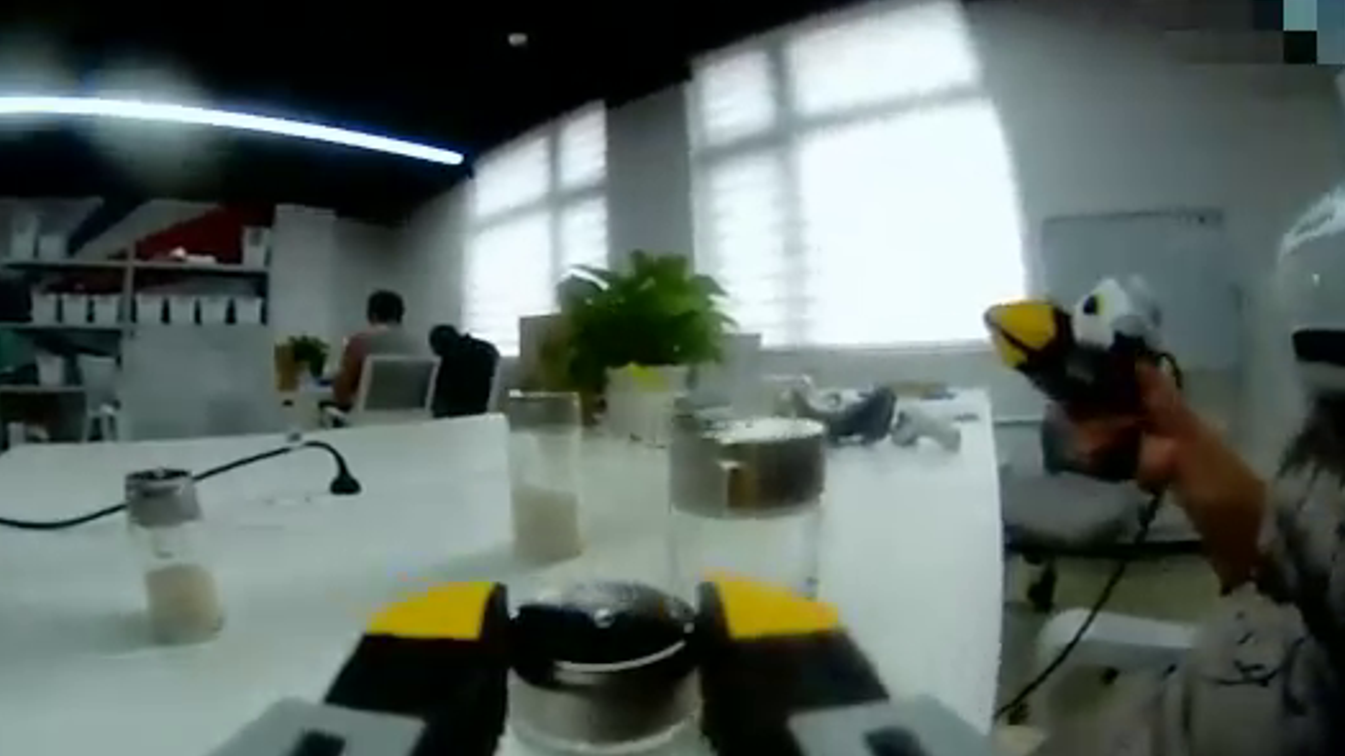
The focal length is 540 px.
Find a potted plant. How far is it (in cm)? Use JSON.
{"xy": [639, 324], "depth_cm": 106.9}
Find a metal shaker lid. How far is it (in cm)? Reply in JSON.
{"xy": [600, 649], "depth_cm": 9.4}
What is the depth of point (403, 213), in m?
5.39
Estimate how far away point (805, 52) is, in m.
2.41
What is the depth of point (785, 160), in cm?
253.8
